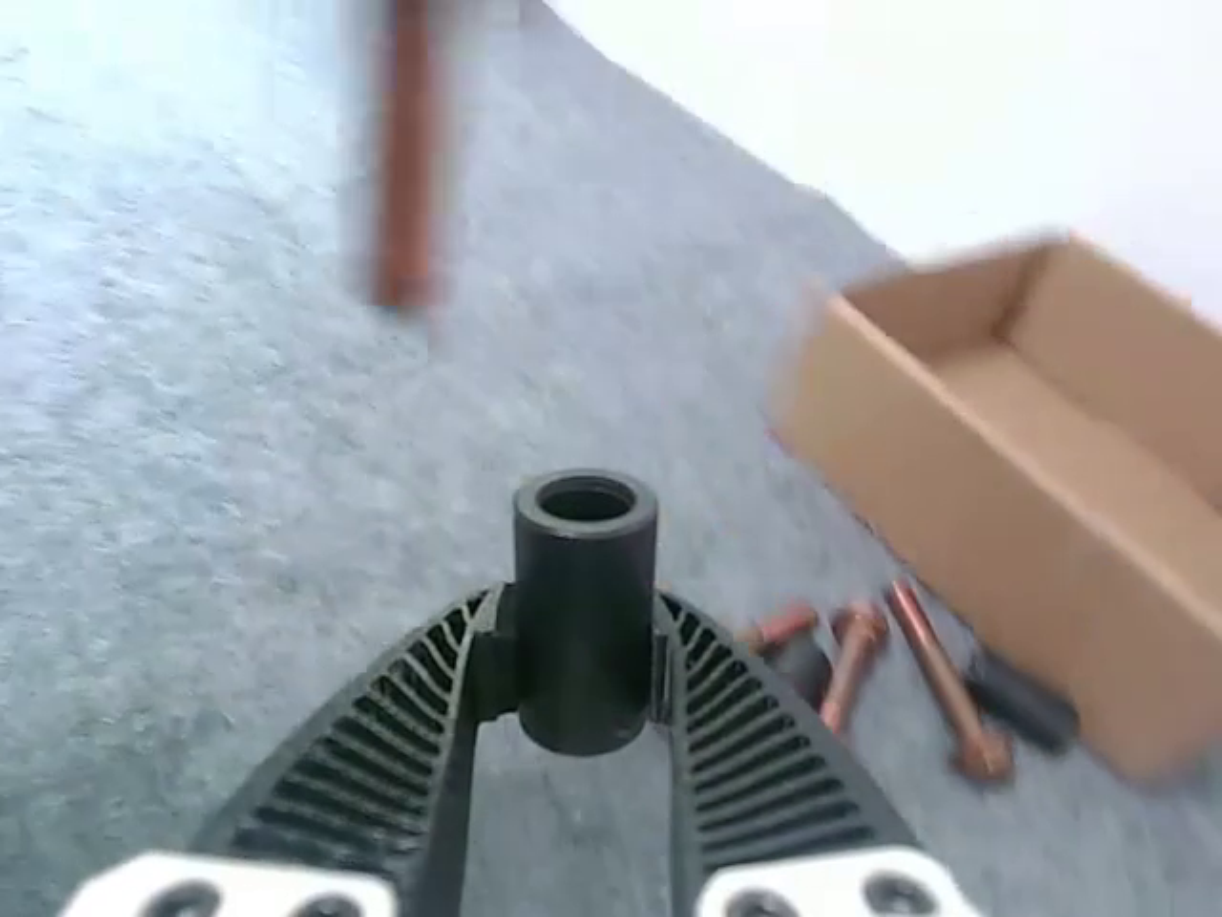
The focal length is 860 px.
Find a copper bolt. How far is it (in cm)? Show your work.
Position in the image: (982, 755)
Opposite edges: (887, 607), (999, 780)
Size in the image = √((999 - 887)² + (780 - 607)²) = 206 px
Real size ≈ 6.9 cm
Depth = focal length · real size / size in the image = 860 · 6.9 / 206 = 28.8 cm
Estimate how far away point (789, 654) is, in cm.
27.7
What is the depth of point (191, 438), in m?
0.30
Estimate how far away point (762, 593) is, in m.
0.31
